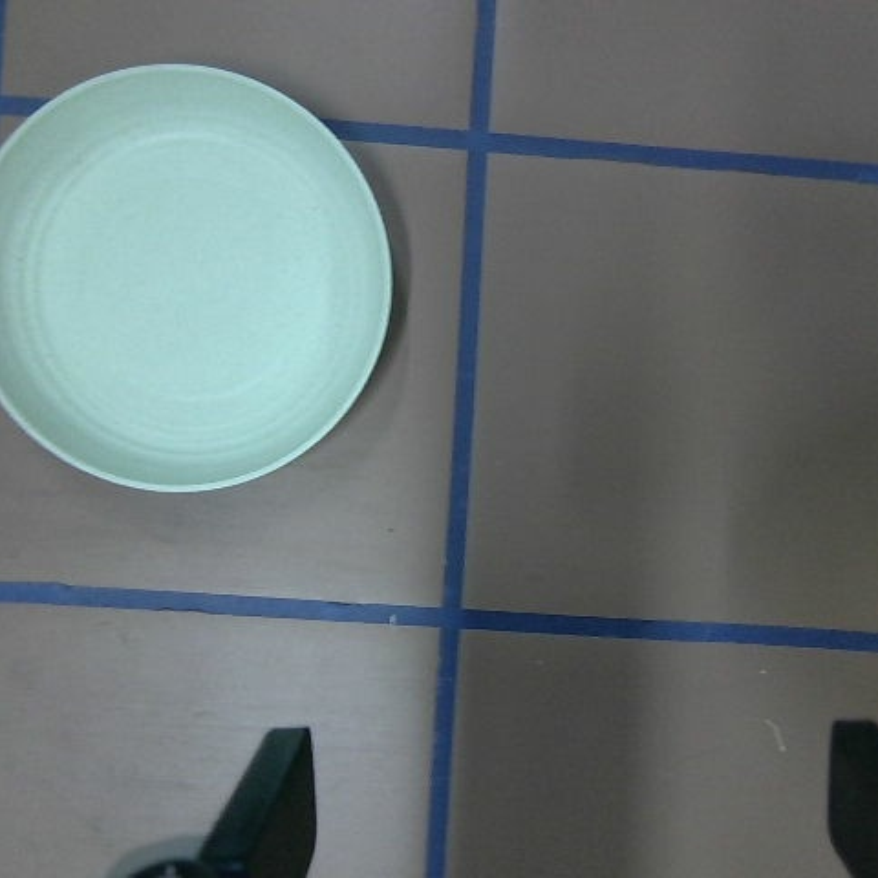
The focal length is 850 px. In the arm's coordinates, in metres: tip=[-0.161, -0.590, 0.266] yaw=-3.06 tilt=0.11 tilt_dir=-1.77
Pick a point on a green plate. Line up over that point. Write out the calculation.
Green plate: at (176, 255)
Spot straight below the gripper: (509, 556)
Error right in the picture ≈ -0.162 m
Error up in the picture ≈ 0.153 m
Picture right, in the arm's axes = (cos(yaw), sin(yaw)) = (cos(-3.06), sin(-3.06)) = (-0.997, -0.082)
Picture up, in the arm's axes = (-sin(yaw), cos(yaw)) = (0.082, -0.997)
Move = error right · picture right + error up · picture up = -0.162 · (-0.997, -0.082) + 0.153 · (0.082, -0.997) = (0.174, -0.139) m
New position = tip + move = (-0.161, -0.590) + (0.174, -0.139) = (0.013, -0.729) m
Distance to move = √(0.174² + (-0.139)²) = 0.223 m
Lined up already (within 0.02 m)? 0.223 ≥ 0.02, so no
